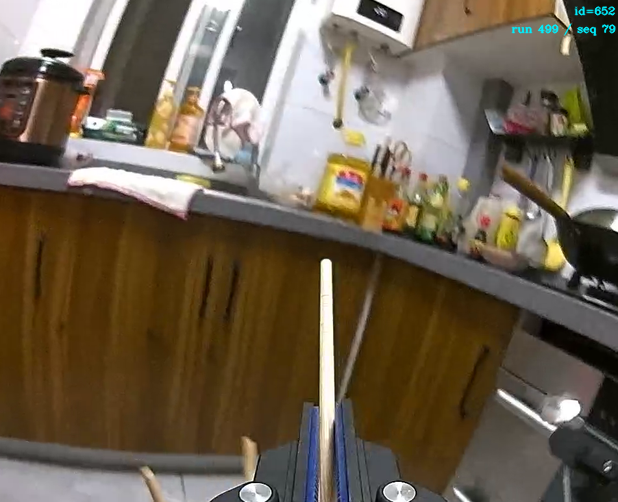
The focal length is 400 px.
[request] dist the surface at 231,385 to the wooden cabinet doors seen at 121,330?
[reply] Close to 32.1 centimeters.
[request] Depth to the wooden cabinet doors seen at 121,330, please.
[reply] 85.5 centimeters or so.
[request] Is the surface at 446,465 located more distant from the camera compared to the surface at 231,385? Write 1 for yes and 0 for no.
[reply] 0
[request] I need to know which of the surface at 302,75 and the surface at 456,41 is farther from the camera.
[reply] Looks like the surface at 302,75.
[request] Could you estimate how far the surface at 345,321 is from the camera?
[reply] Maybe 107.1 centimeters.
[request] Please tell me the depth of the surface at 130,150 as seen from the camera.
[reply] I'd estimate 128.9 centimeters.
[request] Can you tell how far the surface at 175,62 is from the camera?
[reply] 141.8 centimeters from the camera.
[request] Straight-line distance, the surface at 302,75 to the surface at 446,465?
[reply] Straight line: 140.1 centimeters.
